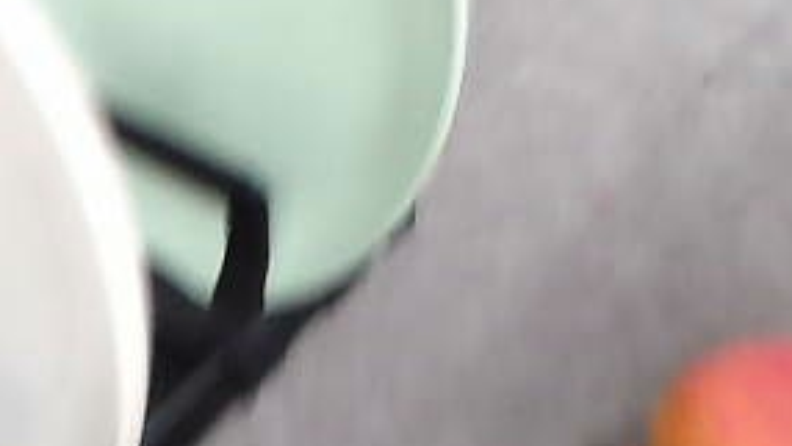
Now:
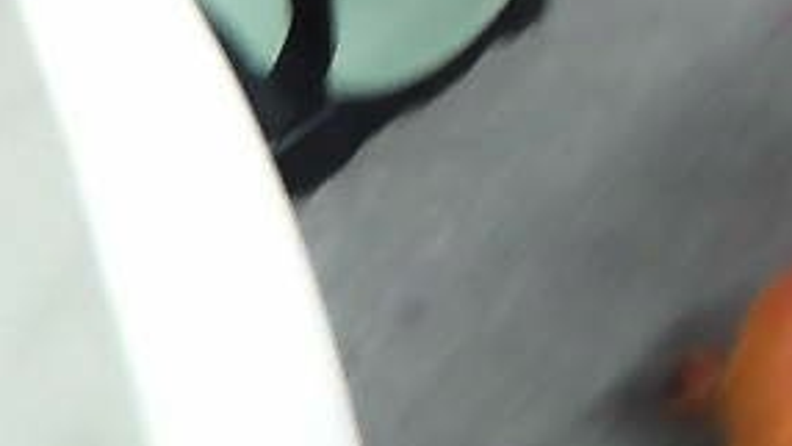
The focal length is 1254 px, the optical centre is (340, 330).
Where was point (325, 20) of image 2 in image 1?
[263, 240]
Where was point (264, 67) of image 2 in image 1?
[205, 293]
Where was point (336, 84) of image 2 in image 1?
[269, 300]
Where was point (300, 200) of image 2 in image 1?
[244, 403]
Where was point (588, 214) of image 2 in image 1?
[491, 375]
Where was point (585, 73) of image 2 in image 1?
[457, 264]
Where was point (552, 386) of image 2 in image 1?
out of view
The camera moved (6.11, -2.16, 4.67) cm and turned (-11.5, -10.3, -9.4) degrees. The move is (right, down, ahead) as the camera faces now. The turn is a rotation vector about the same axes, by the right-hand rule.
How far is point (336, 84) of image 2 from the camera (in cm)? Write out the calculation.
In image 1: (269, 300)
Lens distortion: small
Without the rotation = (269, 300) rotated by (11.5, 10.3, 9.4) degrees = (523, 50)
Shift in x = 523 - 336 = 187 px
Pixels from centre = 523 - 340 = 183 px
Depth = (focal length * move right - pixels from centre * move ahead) / shift = (1254 * 6.11 - 183 * 4.67) / 187 = (7661.94 - 854.61) / 187 = 6807.33 / 187 = 36.4 cm
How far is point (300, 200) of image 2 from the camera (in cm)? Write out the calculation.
In image 1: (244, 403)
Lens distortion: small
Without the rotation = (244, 403) rotated by (11.5, 10.3, 9.4) degrees = (480, 152)
Shift in x = 480 - 300 = 180 px
Pixels from centre = 480 - 340 = 140 px
Depth = (focal length * move right - pixels from centre * move ahead) / shift = (1254 * 6.11 - 140 * 4.67) / 180 = (7661.94 - 653.8) / 180 = 7008.14 / 180 = 38.9 cm
